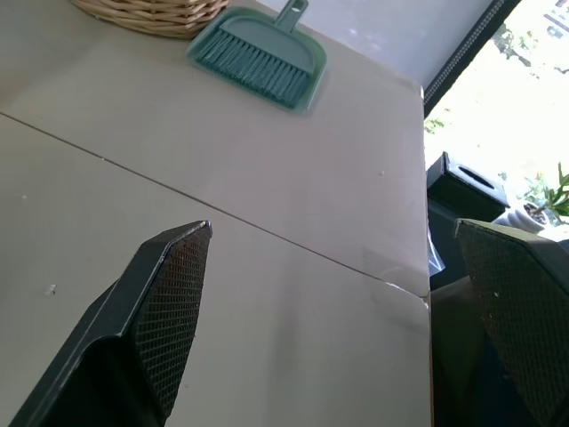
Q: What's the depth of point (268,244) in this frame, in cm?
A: About 27.5 centimetres.
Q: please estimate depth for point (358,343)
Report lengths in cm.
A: About 24.9 centimetres.
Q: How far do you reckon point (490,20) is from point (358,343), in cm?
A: About 82.1 centimetres.
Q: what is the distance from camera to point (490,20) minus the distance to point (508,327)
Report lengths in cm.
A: About 67.6 centimetres.
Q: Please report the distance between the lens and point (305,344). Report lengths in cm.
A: About 23.2 centimetres.
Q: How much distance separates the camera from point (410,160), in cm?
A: About 44.7 centimetres.
